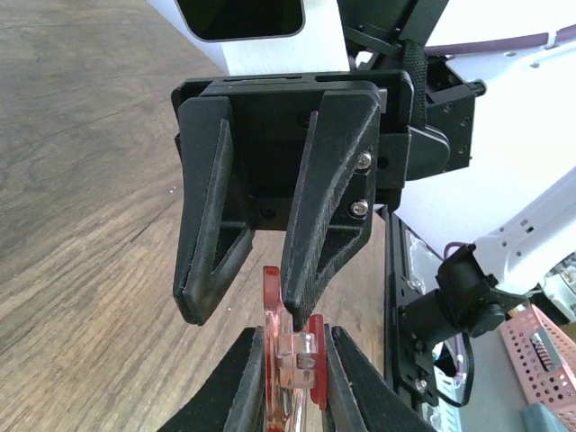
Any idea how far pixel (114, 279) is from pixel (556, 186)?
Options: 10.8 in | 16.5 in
16.5 in
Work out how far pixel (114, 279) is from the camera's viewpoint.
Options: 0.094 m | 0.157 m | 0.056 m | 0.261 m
0.261 m
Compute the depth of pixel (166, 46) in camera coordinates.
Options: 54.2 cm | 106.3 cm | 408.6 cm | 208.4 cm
54.2 cm
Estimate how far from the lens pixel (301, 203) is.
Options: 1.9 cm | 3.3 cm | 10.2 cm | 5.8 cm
10.2 cm
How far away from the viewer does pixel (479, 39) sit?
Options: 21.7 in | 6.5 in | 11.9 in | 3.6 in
21.7 in
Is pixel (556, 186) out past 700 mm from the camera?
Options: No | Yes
No
